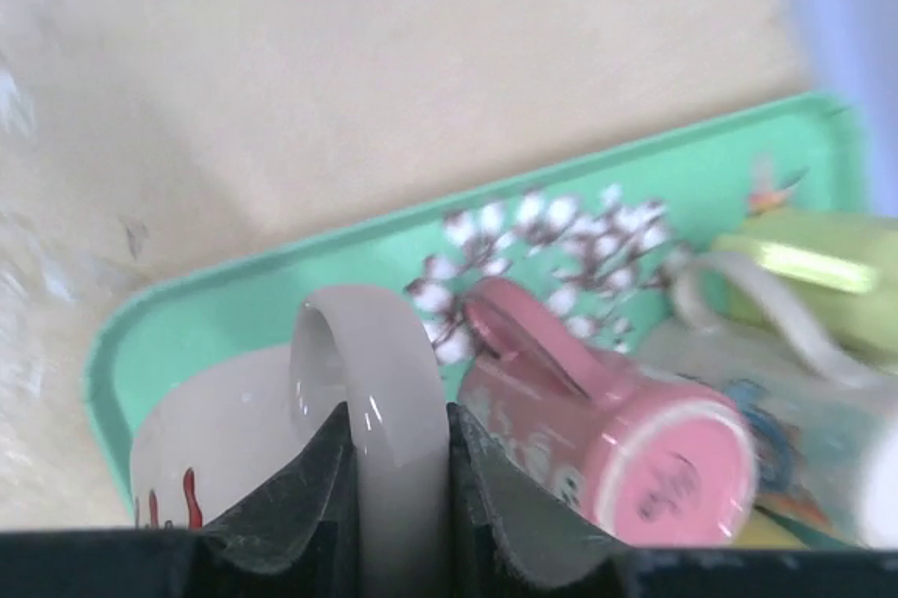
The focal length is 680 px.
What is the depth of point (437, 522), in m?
0.12
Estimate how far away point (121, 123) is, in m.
0.27
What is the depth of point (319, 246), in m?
0.30
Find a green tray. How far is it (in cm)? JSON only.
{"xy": [659, 190], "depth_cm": 36.7}
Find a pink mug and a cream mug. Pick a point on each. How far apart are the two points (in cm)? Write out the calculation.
Pink mug: pixel (622, 435), depth ≈ 24.6 cm
Cream mug: pixel (869, 441), depth ≈ 26.9 cm
Offset in the image plane ≈ 10.8 cm
Depth offset = 26.9 − 24.6 = 2.3 cm
Distance = √(offset in the image plane² + depth offset²) = √(10.8² + 2.3²) = 11.0 cm
